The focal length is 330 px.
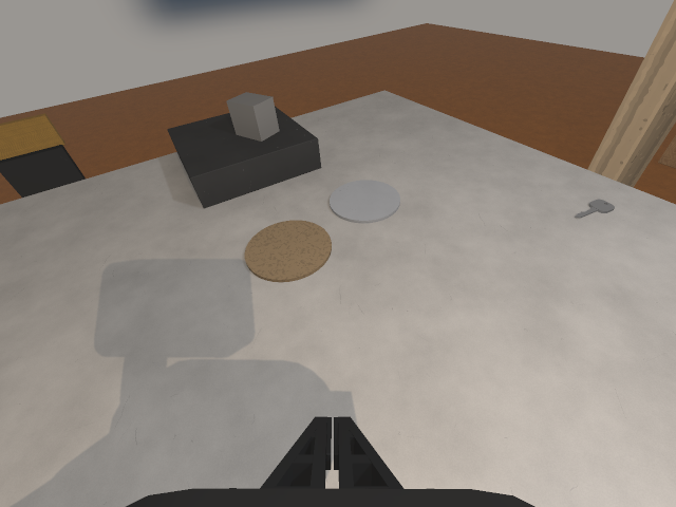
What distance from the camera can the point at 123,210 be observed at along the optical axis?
43.9 cm

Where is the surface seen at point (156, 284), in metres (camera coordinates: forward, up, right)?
(0.335, -0.032, -0.186)

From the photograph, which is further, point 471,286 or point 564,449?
point 471,286

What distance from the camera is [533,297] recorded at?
291 millimetres

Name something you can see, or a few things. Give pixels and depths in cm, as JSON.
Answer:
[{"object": "block", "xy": [254, 115], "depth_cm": 43.3}, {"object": "box", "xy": [242, 157], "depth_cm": 42.5}, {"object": "coaster", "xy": [287, 250], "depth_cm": 35.3}, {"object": "key", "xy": [598, 207], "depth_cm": 37.0}]

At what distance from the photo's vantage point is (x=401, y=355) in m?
0.260

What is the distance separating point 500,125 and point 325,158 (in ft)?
7.924

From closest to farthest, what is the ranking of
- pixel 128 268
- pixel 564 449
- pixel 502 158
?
pixel 564 449, pixel 128 268, pixel 502 158

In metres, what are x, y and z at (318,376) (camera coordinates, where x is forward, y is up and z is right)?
(0.252, -0.095, -0.015)

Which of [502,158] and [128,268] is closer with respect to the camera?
[128,268]

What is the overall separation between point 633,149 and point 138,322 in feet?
4.952

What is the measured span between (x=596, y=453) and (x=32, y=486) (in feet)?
1.185

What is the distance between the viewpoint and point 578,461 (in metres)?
0.201

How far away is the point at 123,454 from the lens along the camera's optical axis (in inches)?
8.73

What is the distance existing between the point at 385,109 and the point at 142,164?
44.5 centimetres

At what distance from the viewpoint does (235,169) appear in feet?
1.373

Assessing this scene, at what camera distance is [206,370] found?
26.3 centimetres

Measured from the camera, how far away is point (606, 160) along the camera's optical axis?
3.929 feet
